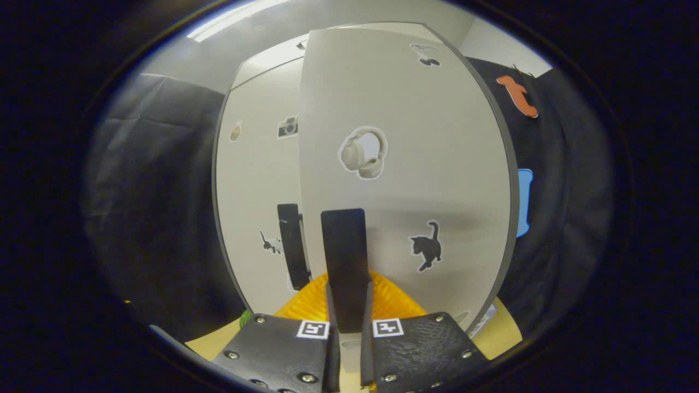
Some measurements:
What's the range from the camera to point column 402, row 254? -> Depth: 16.7 cm.
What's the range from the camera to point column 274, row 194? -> Depth: 22.7 cm.
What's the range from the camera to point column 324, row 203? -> Depth: 18.0 cm.
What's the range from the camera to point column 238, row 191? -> Depth: 25.9 cm.
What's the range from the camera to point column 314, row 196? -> Depth: 18.3 cm.
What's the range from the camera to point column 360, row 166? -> Depth: 17.0 cm.
